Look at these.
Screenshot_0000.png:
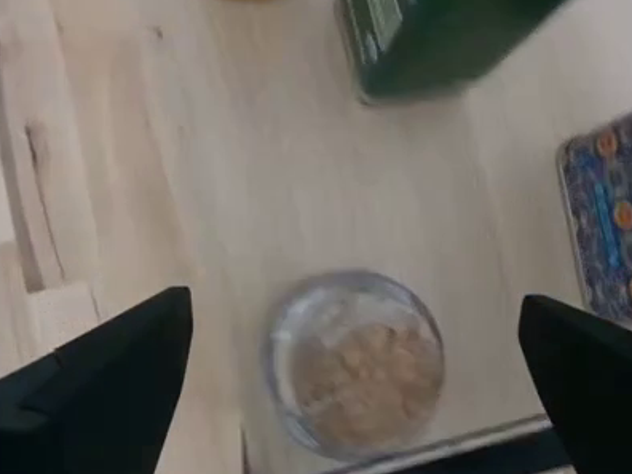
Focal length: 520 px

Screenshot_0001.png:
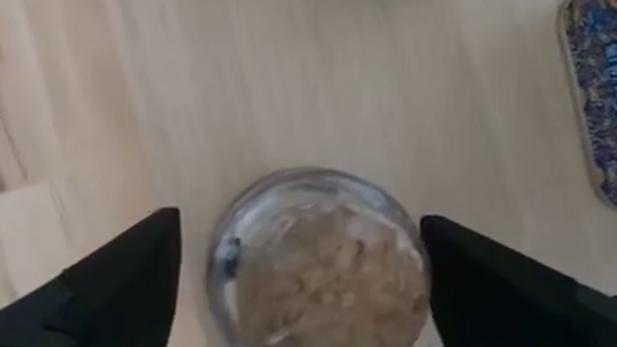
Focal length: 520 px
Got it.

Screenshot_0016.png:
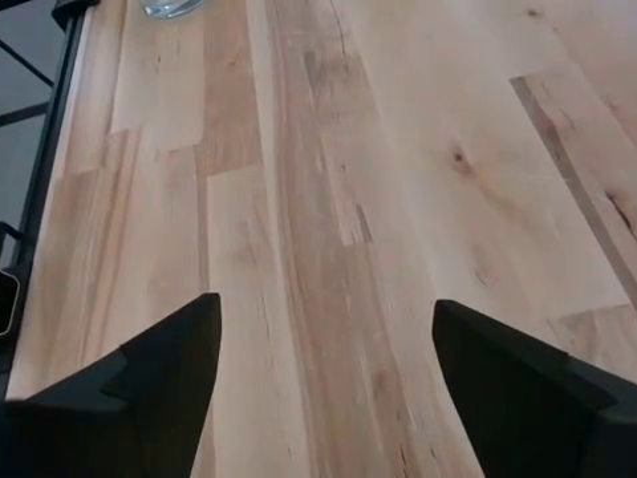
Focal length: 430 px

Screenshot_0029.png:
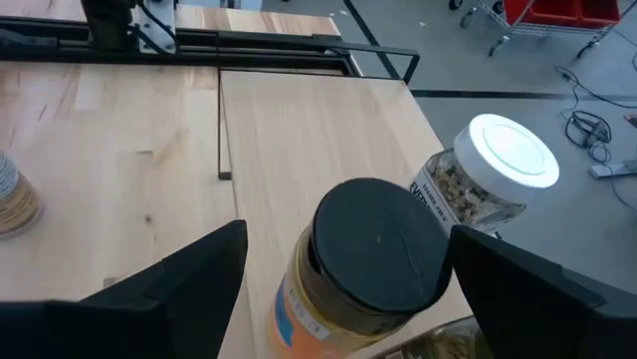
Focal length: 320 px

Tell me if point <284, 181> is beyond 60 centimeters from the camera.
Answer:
No.
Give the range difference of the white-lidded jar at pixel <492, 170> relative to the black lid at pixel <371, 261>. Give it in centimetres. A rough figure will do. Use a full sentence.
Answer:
The white-lidded jar at pixel <492, 170> is farther from the camera than the black lid at pixel <371, 261> by 5 centimeters.
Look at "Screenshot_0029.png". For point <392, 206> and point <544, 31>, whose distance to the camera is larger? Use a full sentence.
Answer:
Between point <544, 31> and point <392, 206>, the one that lies farther from the camera is point <544, 31>.
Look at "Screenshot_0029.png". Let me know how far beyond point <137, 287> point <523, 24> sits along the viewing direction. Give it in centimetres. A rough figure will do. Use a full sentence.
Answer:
Seen from the camera, point <523, 24> lies further off than point <137, 287> by about 248 centimeters.
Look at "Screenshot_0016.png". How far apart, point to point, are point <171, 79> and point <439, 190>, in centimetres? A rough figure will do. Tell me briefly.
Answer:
The estimated distance from point <439, 190> to point <171, 79> is 26 centimeters.
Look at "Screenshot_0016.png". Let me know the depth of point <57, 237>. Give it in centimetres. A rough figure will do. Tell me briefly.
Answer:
The scene depth at point <57, 237> is 31 centimeters.
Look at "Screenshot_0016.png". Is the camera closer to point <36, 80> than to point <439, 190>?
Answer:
No.
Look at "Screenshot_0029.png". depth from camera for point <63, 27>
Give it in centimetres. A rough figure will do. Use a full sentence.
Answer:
From where the picture was taken, point <63, 27> is about 46 centimeters away.
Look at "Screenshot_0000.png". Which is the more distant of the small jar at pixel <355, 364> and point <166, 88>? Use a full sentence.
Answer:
Of the small jar at pixel <355, 364> and point <166, 88>, the one with the larger depth is point <166, 88>.
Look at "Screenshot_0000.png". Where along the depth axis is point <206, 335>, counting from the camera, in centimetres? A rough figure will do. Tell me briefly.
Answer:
Point <206, 335> appears at a camera distance of 30 centimeters.
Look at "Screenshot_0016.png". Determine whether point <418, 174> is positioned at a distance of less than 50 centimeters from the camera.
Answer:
Yes.
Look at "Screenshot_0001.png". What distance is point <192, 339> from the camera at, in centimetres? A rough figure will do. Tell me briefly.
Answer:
Point <192, 339> is at a depth of 28 centimeters.
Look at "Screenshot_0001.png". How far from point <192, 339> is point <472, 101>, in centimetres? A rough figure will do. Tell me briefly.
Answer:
Straight-line distance, point <472, 101> to point <192, 339>: 20 centimeters.
